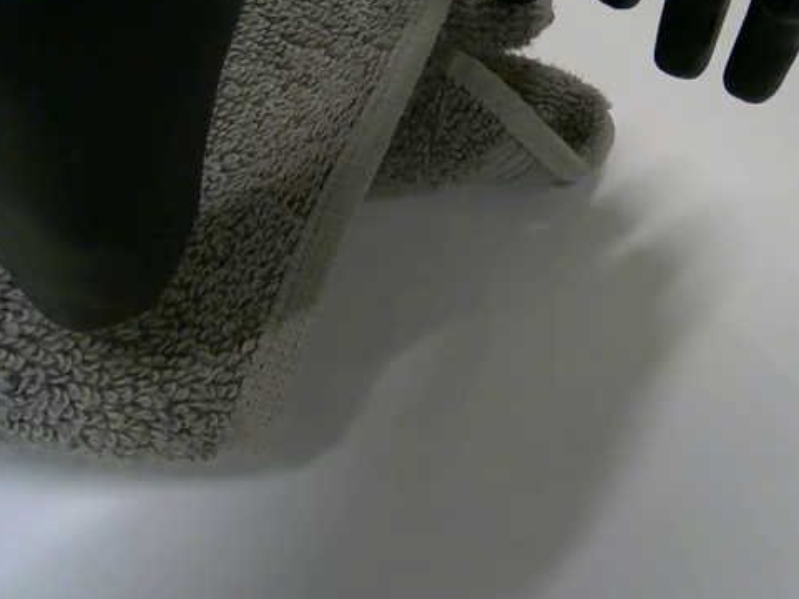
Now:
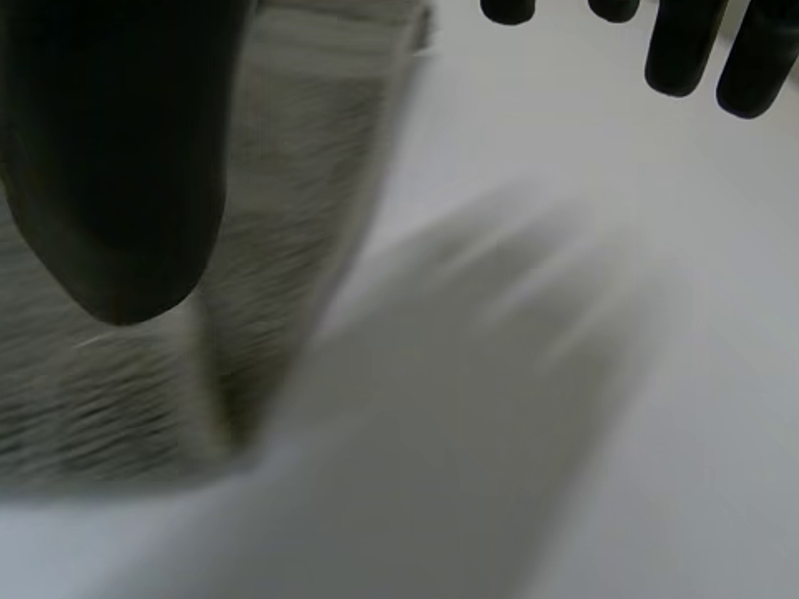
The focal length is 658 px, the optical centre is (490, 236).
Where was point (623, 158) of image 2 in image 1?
[786, 116]
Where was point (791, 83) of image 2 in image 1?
out of view
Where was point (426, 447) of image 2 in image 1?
[596, 397]
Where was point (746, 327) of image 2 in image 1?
out of view
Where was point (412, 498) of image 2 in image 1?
[585, 447]
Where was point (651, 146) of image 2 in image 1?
out of view
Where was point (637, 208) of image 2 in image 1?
out of view
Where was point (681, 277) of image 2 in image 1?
out of view
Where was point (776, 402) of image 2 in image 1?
out of view
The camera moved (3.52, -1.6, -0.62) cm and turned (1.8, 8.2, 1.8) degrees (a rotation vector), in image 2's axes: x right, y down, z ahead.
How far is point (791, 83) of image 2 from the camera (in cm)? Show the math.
In image 1: out of view, so can't triangulate
Estimated depth ≈ 61.5 cm
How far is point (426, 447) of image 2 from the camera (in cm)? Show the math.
In image 1: (596, 397)
Lens distortion: small
Corrected for the turn = (596, 397) rotated by (-1.8, -8.2, -1.8) degrees = (507, 415)
Disparity in x = 507 − 426 = 81 px
Pixels from centre = 507 − 490 = 17 px
Depth = (focal length × move right − pixels from centre × move ahead) / disparity = (658 × 3.52 − 17 × (-0.62)) / 81 = (2316.16 − (-10.54)) / 81 = 2326.7 / 81 = 28.7 cm
